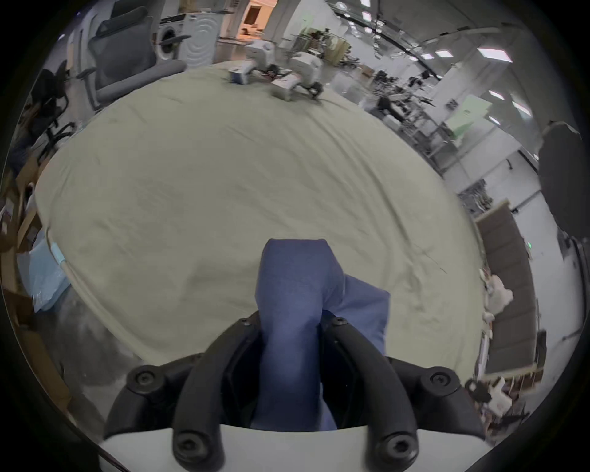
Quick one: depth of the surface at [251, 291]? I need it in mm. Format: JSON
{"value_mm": 190}
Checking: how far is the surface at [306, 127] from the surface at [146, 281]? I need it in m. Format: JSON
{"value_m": 0.465}
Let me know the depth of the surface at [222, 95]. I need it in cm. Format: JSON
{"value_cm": 35.5}
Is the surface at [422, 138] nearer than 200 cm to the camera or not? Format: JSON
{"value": false}
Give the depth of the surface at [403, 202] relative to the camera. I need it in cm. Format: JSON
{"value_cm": 41.4}
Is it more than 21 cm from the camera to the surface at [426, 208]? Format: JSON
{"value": true}
